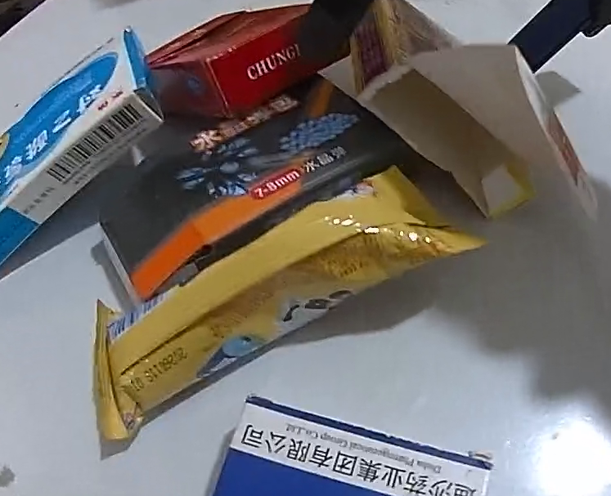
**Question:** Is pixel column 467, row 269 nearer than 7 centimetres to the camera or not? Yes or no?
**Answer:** No

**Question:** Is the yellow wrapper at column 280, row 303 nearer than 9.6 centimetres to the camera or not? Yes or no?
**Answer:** No

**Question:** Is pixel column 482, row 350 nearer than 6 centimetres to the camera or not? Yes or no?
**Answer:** No

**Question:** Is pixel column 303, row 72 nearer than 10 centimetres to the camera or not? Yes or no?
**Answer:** No

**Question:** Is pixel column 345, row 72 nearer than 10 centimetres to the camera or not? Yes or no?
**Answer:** No

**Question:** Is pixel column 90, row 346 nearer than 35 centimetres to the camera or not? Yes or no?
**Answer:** Yes

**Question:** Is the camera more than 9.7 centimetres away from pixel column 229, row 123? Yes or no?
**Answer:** Yes

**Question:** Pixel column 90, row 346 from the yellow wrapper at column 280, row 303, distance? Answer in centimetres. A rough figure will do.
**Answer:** 7 centimetres

